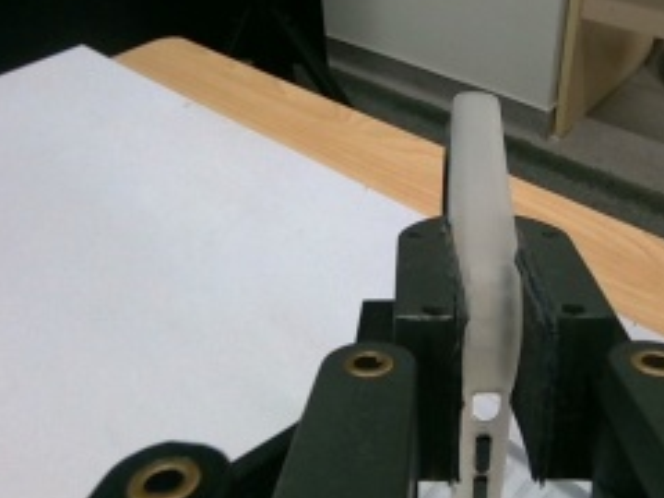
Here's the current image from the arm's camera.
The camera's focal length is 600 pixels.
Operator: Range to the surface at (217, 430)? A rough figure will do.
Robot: 30 cm.
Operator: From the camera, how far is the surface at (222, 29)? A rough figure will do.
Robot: 153 cm.
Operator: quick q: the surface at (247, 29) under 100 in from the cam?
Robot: Yes.
